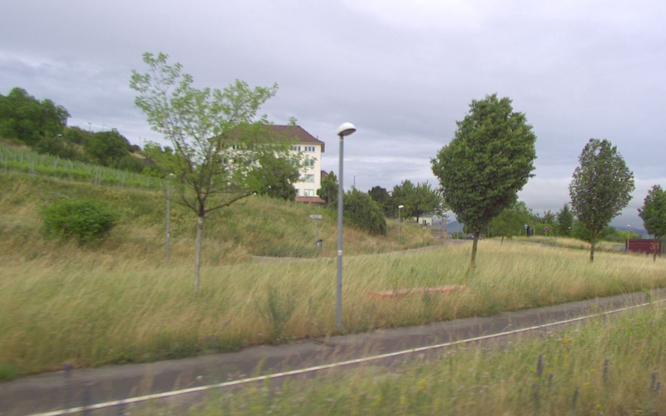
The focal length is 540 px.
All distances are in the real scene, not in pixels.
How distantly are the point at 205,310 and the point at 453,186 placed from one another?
13.3 metres

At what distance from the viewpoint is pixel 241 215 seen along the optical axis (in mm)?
39518

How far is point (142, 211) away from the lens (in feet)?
113

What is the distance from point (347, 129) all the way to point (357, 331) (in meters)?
3.98

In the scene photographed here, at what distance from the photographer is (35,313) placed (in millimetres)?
8812

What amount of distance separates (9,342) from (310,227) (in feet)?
115

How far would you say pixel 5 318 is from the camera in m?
8.04

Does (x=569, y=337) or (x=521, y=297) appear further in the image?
(x=521, y=297)

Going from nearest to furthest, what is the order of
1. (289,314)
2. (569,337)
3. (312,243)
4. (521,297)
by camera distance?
(569,337), (289,314), (521,297), (312,243)

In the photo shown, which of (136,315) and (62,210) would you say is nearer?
(136,315)

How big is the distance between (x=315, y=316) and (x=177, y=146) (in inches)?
200

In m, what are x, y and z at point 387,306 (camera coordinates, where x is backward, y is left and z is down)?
(-12.16, -1.25, 2.16)

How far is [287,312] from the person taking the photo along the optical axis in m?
9.77

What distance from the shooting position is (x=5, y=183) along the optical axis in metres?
31.2

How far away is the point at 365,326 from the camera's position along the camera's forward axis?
11.3 metres

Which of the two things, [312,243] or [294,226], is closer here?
[312,243]

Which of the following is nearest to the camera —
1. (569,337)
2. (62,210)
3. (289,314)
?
(569,337)

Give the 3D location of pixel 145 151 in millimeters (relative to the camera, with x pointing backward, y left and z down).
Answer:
(-13165, 4446, -1268)

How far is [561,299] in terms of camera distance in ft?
56.8

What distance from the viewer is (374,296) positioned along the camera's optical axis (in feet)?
43.6

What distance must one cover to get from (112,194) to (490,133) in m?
24.5

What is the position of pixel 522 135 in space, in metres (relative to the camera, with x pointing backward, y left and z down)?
(-20.51, -7.18, -2.63)

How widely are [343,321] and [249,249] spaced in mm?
23904
